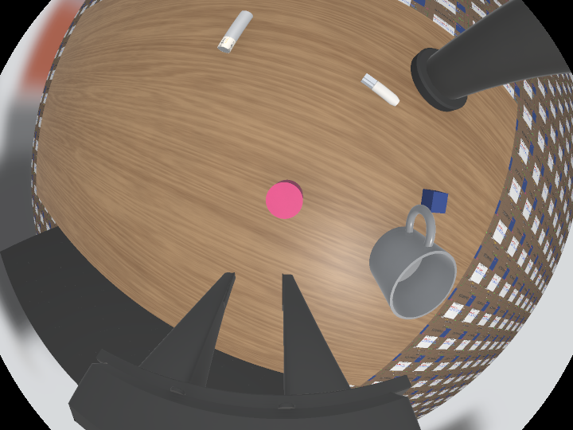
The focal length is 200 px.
Query: I want to know how far the cube seen at (434,201) is from the plug seen at (380,90). Round it. Tell me briefly.
Result: Estimated: 14 cm.
Query: Q: distance between the mug seen at (422,276) and the surface at (120,185)? Round it. Tell me briefly.
Result: Roughly 47 cm.
Query: Find the depth of the mug seen at (422,276). Round it. Tell me briefly.
Result: Its depth is about 21 cm.
Query: How far into the scene is the surface at (453,325), counting from the camera? Round it. Tell me briefly.
Result: It's 117 cm away.
Query: Estimate how far from the lens the cylinder seen at (285,199) is. Round it. Tell me briefly.
Result: 19 cm.
Query: In terms of distance from the camera, does the surface at (120,150) exceed the plug seen at (380,90)? Yes or no?
Result: Yes
Query: Where along the depth axis is the battery seen at (235,31), counting from the camera? Round it. Tell me briefly.
Result: Looks like 16 cm.
